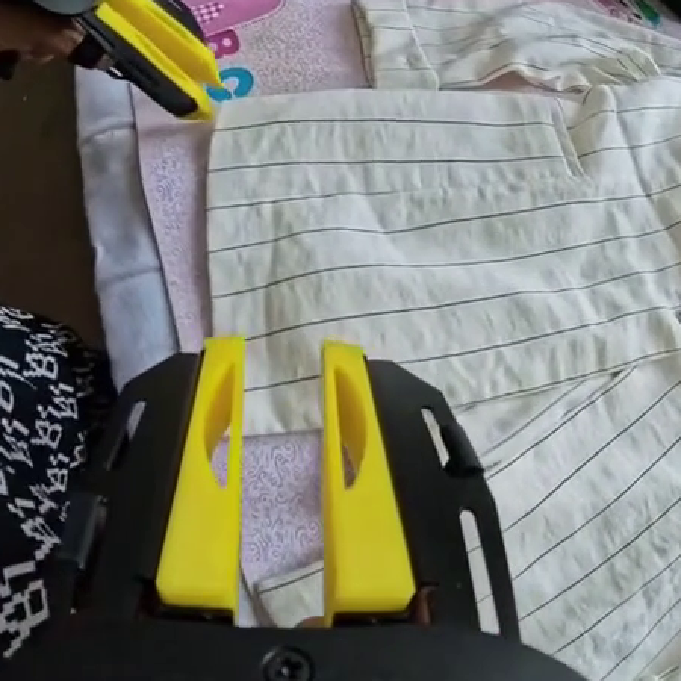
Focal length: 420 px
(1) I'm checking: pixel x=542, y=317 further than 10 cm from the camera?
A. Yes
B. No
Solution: A. Yes
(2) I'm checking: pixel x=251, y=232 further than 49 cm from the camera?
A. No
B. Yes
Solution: A. No
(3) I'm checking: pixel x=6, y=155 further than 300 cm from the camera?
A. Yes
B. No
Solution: B. No
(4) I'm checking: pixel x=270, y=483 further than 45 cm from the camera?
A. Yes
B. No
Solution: B. No
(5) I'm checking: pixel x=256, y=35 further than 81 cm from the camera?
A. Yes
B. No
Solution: B. No
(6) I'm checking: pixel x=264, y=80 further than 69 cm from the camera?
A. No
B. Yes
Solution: A. No
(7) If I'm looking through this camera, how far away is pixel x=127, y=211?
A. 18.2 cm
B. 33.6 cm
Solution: B. 33.6 cm
